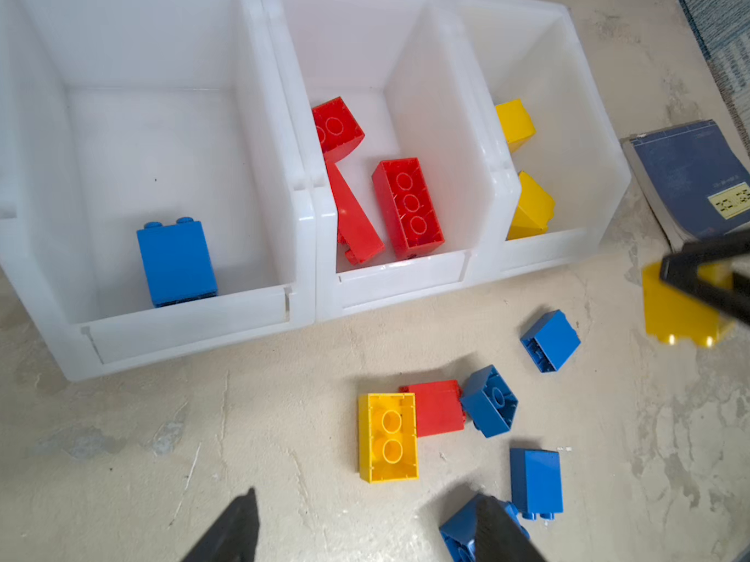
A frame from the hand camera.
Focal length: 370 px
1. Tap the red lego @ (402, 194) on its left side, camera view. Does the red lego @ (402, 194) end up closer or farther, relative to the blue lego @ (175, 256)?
Farther
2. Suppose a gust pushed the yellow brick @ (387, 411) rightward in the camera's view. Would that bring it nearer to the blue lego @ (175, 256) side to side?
No
